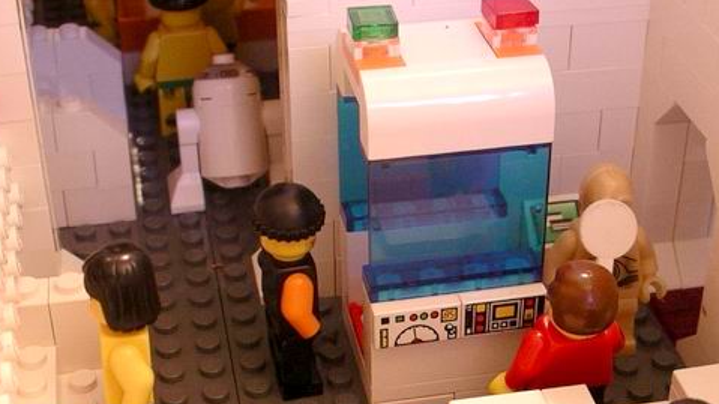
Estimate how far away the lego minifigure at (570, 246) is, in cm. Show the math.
Edges: (602, 165), (628, 350)
Physical size ≈ 3.7 cm
Apparent size = √((628 − 602)² + (350 − 165)²) = 187 px
Focal length ≈ 1280 px
Depth = focal length × physical size / apparent size = 1280 × 3.7 / 187 = 25.3 cm
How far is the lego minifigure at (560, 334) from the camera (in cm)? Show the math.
Edges: (591, 260), (513, 391)
Physical size ≈ 2.8 cm
Apparent size = √((591 − 513)² + (391 − 260)²) = 152 px
Depth = focal length × physical size / apparent size = 1280 × 2.8 / 152 = 23.6 cm
